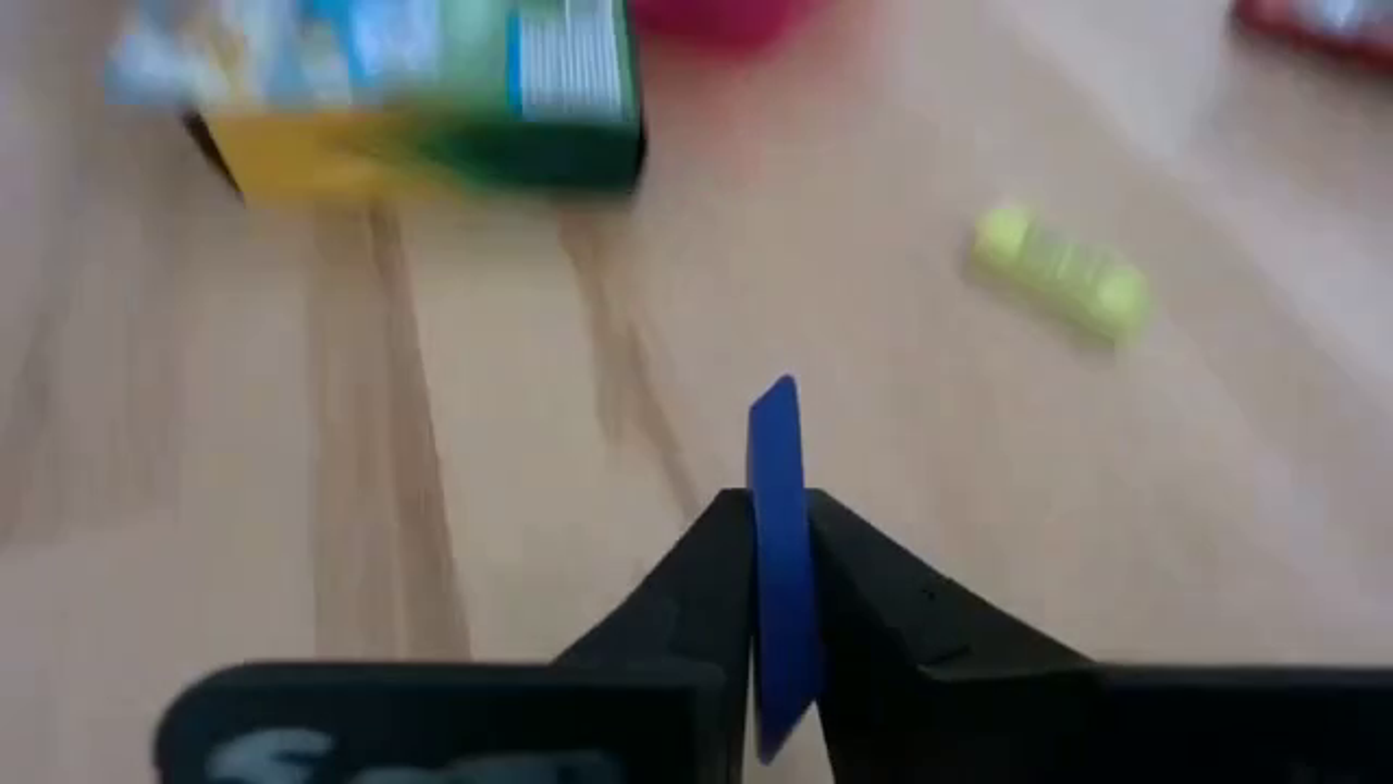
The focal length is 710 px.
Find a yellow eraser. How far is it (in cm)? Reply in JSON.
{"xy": [1080, 279], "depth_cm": 18.3}
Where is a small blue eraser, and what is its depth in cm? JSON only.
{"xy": [786, 639], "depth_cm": 8.2}
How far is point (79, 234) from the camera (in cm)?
16.0
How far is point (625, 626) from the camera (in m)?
0.07
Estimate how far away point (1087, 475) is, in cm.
15.6
